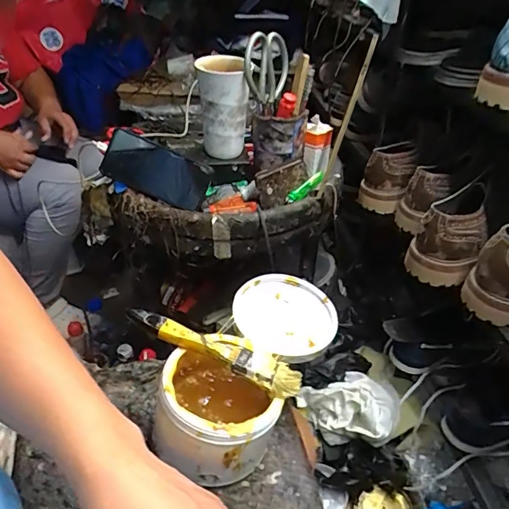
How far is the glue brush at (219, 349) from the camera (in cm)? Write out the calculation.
Edge pixels: (129, 310), (298, 395)
Real span across the line of sight ≈ 16.7 cm
Span in the image = sqrt((298 - 129)^2 + (395 - 310)^2) = 189 px
Focal length ≈ 440 px
Depth = focal length * real span / span in the image = 440 * 16.7 / 189 = 38.9 cm
